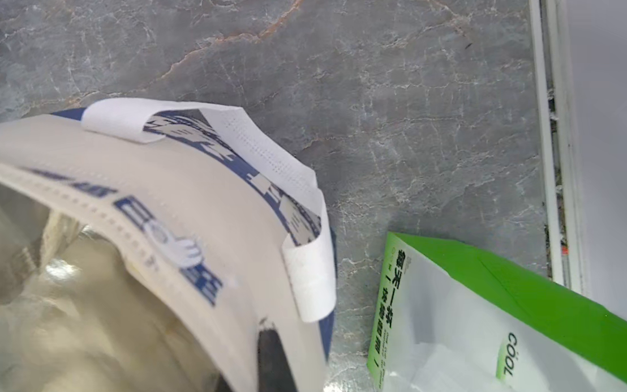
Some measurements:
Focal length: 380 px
By my estimate, the point at (335, 206) is 39 centimeters from the camera.
A straight line from the point at (618, 179) to the point at (476, 335) would be 29 centimeters long.
The point at (476, 335) sits 23 centimeters from the camera.
The estimated distance from the point at (335, 206) to the point at (532, 259) is 19 centimeters.
The distance of the point at (602, 51) from the point at (317, 106) is about 28 centimeters.
Between the point at (618, 179) and the point at (619, 373), the one lying at greater depth is the point at (618, 179).
